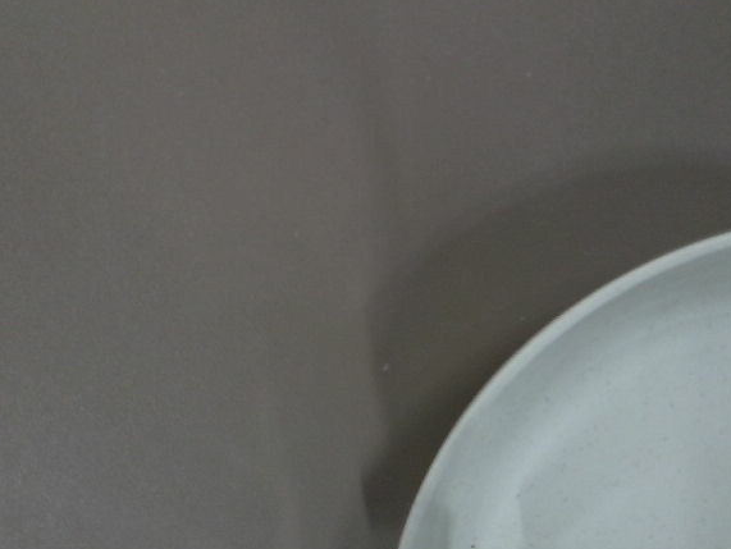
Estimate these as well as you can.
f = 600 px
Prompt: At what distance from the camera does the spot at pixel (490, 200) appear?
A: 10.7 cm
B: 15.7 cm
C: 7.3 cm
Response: B

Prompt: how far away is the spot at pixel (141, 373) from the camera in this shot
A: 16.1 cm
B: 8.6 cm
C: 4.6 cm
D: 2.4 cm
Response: A

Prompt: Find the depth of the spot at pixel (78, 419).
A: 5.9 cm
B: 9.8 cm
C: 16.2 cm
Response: C

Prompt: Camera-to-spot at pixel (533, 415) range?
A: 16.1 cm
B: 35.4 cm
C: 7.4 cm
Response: A

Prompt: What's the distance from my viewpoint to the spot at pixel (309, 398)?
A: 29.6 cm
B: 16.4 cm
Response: B

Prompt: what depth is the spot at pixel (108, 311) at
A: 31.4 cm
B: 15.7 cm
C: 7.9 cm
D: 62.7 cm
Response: B

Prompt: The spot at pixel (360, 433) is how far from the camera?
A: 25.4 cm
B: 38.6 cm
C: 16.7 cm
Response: C

